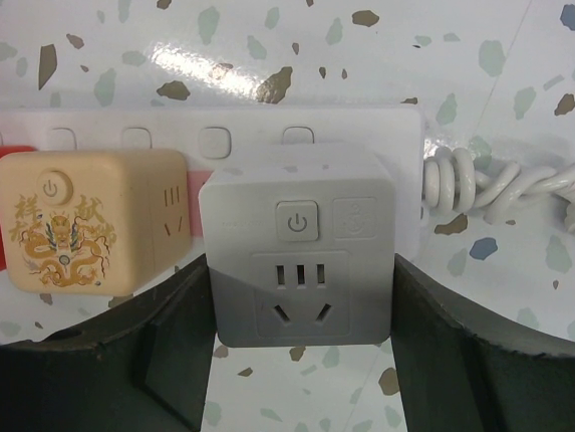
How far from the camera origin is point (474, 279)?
0.731 feet

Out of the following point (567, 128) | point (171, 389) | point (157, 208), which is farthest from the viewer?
point (567, 128)

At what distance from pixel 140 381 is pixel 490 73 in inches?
8.42

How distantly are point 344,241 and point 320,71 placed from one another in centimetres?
12.9

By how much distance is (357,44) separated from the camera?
210 mm

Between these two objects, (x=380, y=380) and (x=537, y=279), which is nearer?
(x=537, y=279)

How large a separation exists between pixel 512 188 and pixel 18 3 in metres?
0.287

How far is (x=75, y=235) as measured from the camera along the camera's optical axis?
0.153 metres

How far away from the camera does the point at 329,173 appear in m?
0.118

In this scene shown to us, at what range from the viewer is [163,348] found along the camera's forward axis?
8.9 cm

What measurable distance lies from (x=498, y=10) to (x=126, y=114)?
0.198 meters

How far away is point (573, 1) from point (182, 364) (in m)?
0.243

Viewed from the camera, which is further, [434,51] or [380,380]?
[380,380]

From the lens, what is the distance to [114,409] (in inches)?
2.68

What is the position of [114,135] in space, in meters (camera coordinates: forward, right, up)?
(0.206, -0.088, 0.041)

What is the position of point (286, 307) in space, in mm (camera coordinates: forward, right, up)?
(127, 0, -29)

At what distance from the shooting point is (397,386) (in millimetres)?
241

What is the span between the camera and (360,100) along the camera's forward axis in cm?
21.5

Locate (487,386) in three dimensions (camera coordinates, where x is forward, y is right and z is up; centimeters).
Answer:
(6.3, 3.3, -2.8)

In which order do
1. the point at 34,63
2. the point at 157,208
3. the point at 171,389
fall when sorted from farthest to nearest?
1. the point at 34,63
2. the point at 157,208
3. the point at 171,389

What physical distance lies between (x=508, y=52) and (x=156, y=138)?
7.42 inches

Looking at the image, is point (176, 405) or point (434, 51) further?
point (434, 51)

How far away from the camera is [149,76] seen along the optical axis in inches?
9.02
